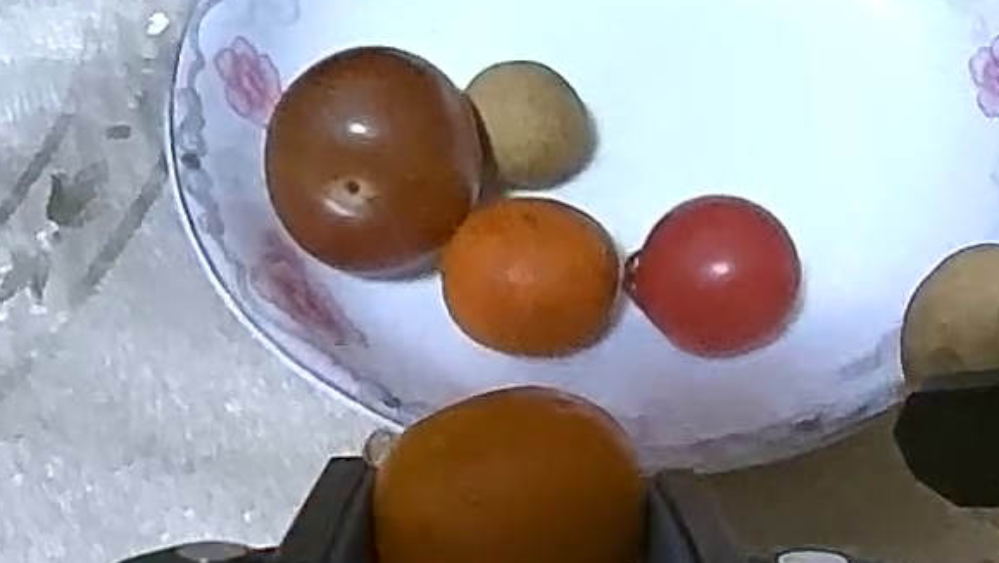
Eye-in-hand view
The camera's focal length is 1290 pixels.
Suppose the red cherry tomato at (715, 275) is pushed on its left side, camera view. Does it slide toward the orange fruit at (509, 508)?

No

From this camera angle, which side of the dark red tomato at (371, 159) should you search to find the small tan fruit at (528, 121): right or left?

Right

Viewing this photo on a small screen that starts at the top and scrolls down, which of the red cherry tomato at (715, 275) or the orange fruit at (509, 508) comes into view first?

The red cherry tomato

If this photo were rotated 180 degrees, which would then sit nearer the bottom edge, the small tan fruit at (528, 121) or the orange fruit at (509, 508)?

The small tan fruit

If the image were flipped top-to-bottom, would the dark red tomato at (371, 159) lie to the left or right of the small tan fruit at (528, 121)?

Left

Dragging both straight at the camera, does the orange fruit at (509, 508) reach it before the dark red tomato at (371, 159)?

Yes

